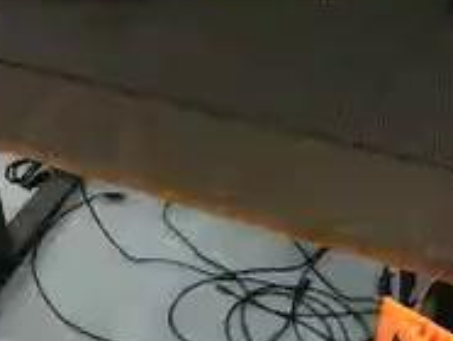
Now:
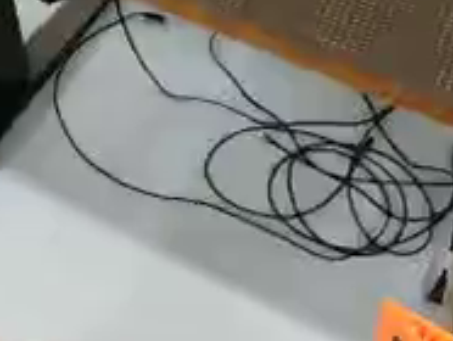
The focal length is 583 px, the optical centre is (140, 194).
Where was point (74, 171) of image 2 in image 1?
[53, 332]
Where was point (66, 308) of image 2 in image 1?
out of view
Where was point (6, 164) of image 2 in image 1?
out of view
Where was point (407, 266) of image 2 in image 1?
out of view
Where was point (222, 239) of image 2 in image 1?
out of view
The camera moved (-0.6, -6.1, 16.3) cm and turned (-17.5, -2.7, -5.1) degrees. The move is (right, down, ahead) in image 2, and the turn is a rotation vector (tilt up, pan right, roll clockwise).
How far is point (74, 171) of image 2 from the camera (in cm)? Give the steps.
Match in image 1: (53, 332)
Lens distortion: small
Without the rotation = (53, 332) rotated by (17.5, 2.7, 5.1) degrees = (79, 144)
Shift in y = 144 - 171 = -27 px
Pixels from centre = 144 - 194 = -50 px
Depth = (focal length * move down - pixels from centre * move ahead) / shift = (583 * (-6.1) - (-50) * 16.3) / (-27) = (-3556.3 - (-815)) / (-27) = -2741.3 / (-27) = 101.5 cm
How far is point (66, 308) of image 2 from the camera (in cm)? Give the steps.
Match in image 1: out of view, so can't triangulate
Estimated depth: about 91.4 cm
